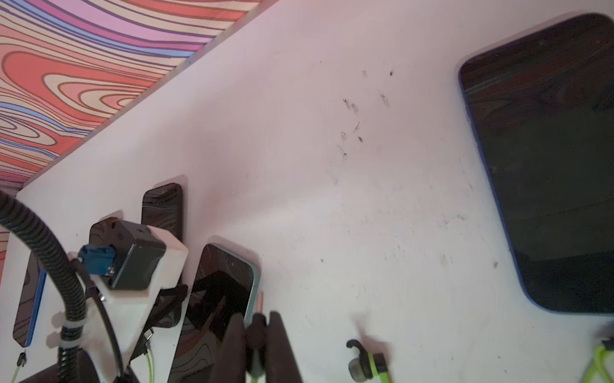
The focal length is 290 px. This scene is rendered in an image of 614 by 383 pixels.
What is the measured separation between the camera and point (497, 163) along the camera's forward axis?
0.198 meters

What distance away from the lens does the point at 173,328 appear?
299 mm

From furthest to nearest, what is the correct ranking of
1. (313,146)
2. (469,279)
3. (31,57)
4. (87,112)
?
(87,112) → (31,57) → (313,146) → (469,279)

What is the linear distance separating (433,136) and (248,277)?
185 millimetres

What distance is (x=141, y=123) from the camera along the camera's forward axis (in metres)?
0.402

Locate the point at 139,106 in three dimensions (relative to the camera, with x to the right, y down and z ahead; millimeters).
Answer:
(-271, -127, 414)

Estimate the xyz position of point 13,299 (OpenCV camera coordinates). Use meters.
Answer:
(-0.585, 0.204, 0.497)

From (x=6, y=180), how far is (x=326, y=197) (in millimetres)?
850

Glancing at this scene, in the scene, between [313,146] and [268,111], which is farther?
[268,111]

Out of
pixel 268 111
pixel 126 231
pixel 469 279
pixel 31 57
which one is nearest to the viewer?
pixel 126 231

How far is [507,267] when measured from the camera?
0.636 ft

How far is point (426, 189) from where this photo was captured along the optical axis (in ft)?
0.717

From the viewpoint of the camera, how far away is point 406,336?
21.0 centimetres

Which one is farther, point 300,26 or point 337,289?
point 300,26

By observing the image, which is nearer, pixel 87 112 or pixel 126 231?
pixel 126 231

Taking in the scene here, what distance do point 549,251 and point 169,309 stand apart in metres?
0.304

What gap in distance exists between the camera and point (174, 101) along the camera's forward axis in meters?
0.373

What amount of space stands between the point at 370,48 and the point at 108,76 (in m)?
0.400

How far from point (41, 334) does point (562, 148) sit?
674 millimetres

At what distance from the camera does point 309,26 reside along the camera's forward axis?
0.289m

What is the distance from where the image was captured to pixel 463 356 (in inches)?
7.72

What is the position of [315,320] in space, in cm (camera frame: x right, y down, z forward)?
(0.4, 9.3, 23.7)

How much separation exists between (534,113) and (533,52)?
3.8cm
